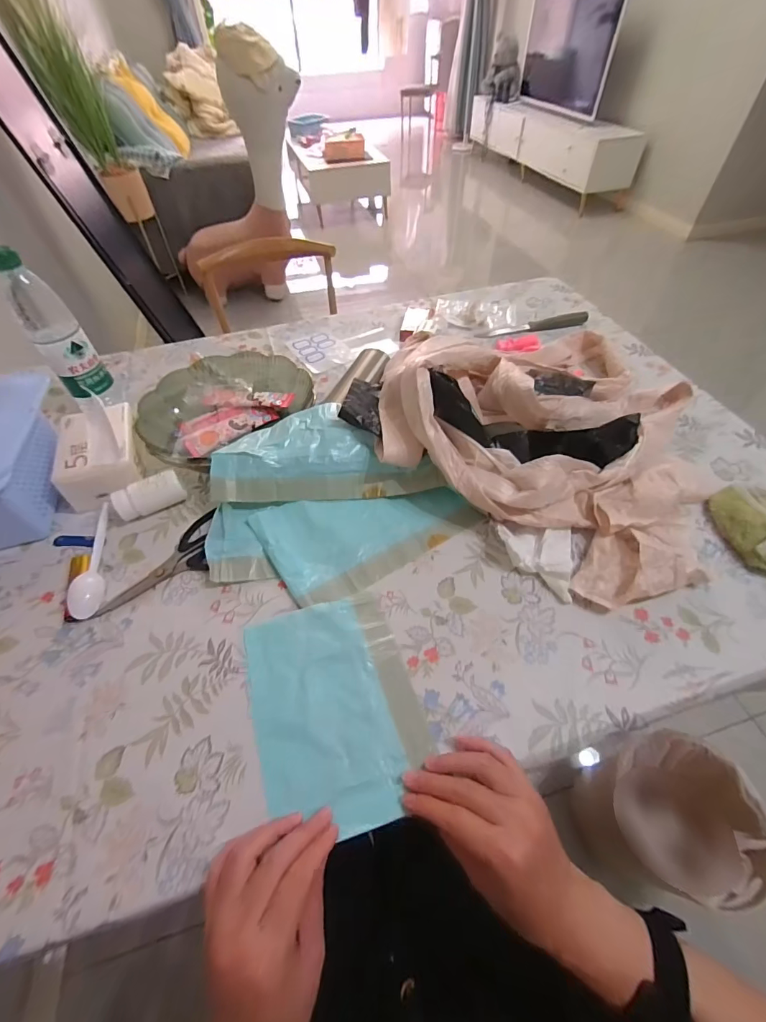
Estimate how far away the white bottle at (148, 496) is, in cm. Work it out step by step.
Edge pixels: (113, 510), (181, 483)
Real size parallel to the image plane: about 9.1 cm
Apparent size = sqrt((181 - 113)^2 + (510 - 483)^2) = 73 px
Focal length: about 410 px
Depth = focal length * real size / apparent size = 410 * 9.1 / 73 = 51.1 cm
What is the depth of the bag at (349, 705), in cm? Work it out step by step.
Edge pixels: (342, 600), (342, 841)
Real size parallel to the image plane: about 22.1 cm
Apparent size = 841 - 600 = 241 px
Depth = focal length * real size / apparent size = 410 * 22.1 / 241 = 37.6 cm
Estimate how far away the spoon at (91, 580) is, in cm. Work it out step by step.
Edge pixels: (109, 508), (66, 611)
Real size parallel to the image plane: about 13.1 cm
Apparent size = sqrt((109 - 66)^2 + (611 - 508)^2) = 112 px
Depth = focal length * real size / apparent size = 410 * 13.1 / 112 = 48.0 cm
